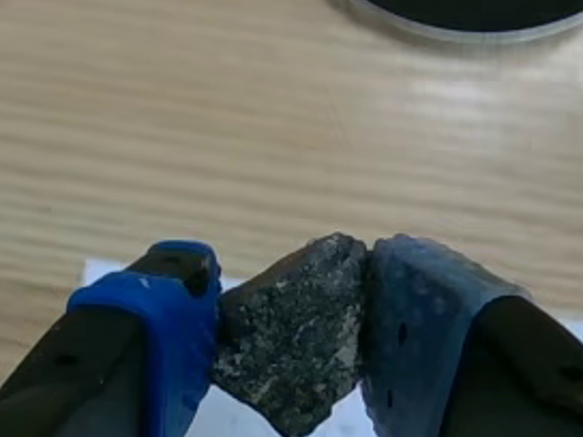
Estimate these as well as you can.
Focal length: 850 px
What distance separates the worktop @ (148,125) from the camera?
It's 18.6 cm away.

Please estimate how far pixel (389,330) lies from the worktop @ (148,125).
Roughly 8.2 cm.

From where this photo was taken, how far away is pixel (389,330)?
Looks like 13.0 cm.

closer to camera: pixel (545,217) or pixel (303,270)?
Going with pixel (303,270).

Depth estimate for pixel (558,13), please.
It's about 18.8 cm away.

Quick one: depth of pixel (346,133)?
Estimated at 18.8 cm.

What's the depth of pixel (412,202) in this frame?
That's 18.8 cm.

How far from pixel (346,133) is pixel (412,202)?
roughly 2.1 cm

